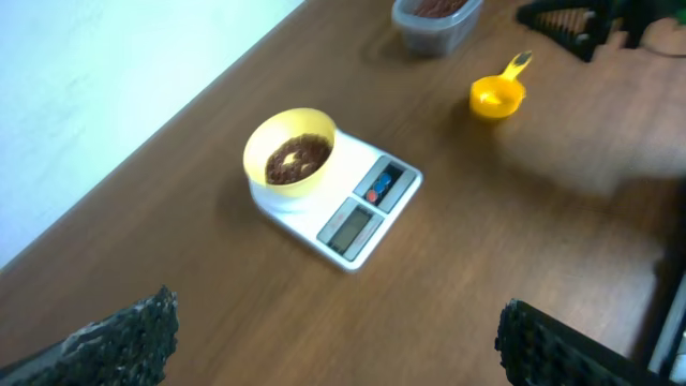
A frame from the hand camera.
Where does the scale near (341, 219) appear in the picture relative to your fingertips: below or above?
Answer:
above
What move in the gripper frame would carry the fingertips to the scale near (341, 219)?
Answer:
left 0.3 cm, then down 14.2 cm, then forward 29.7 cm
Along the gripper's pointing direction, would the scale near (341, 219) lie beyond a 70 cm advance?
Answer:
no
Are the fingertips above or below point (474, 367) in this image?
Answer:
above
